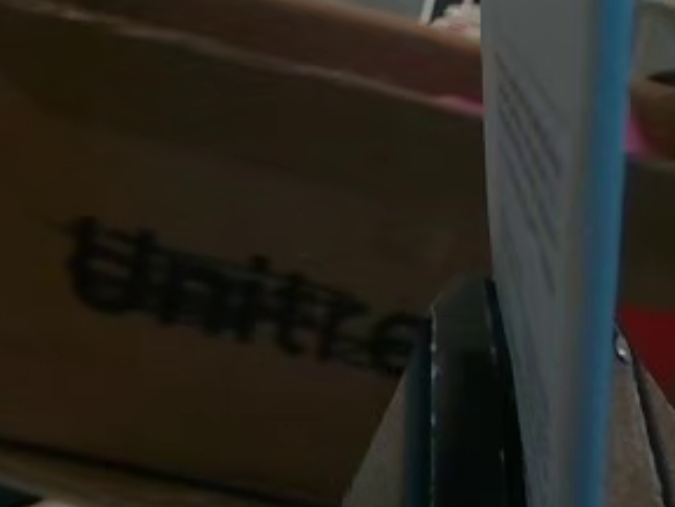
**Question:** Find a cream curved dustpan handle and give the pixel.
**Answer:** Not visible.

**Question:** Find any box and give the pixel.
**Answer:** (195, 238)

